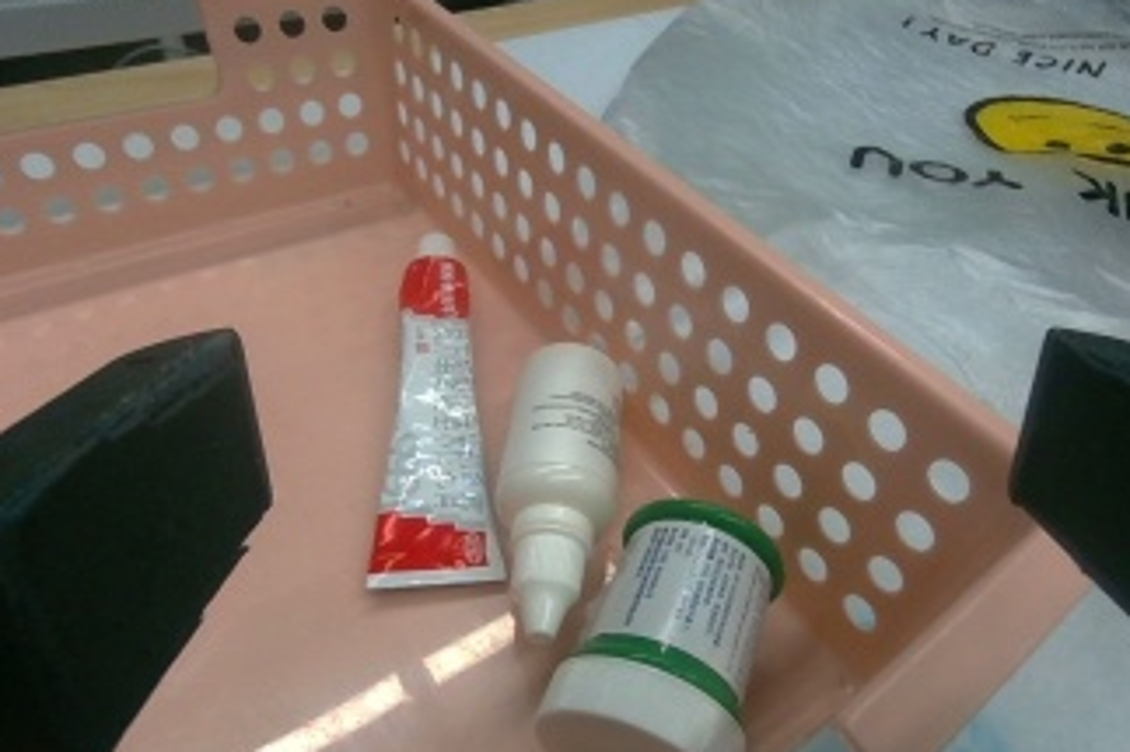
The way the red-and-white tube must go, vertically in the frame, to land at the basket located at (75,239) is up.
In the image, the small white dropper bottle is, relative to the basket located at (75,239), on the right.
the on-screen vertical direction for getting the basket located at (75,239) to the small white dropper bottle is down
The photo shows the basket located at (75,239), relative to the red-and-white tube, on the left.
